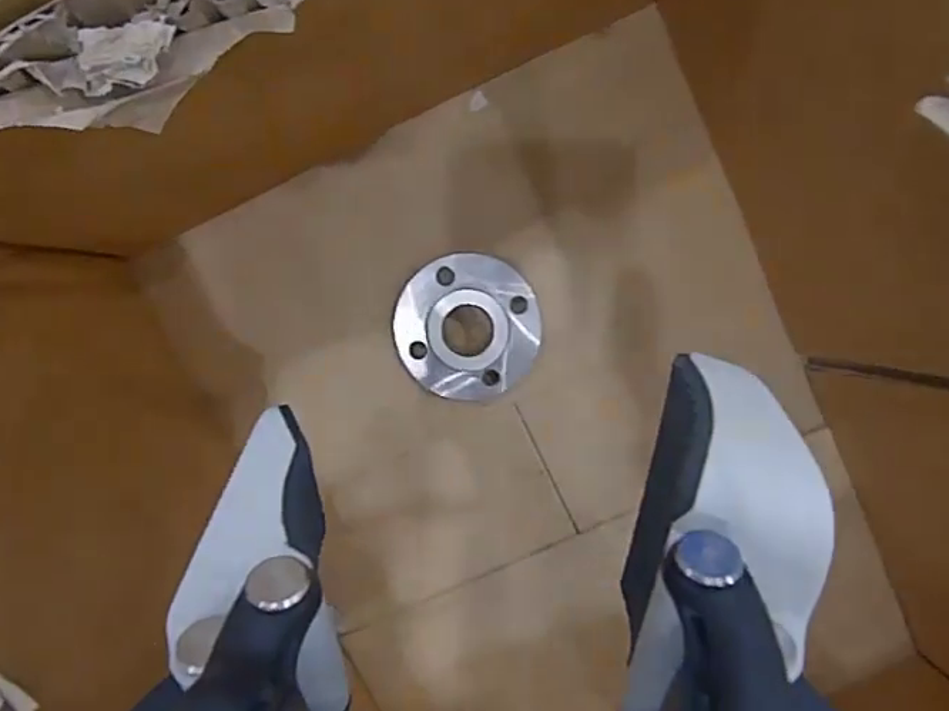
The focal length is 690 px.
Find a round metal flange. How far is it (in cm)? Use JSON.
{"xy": [469, 319], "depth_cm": 27.1}
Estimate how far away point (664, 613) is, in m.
0.078
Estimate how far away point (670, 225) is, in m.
0.269
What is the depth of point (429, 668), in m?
0.295
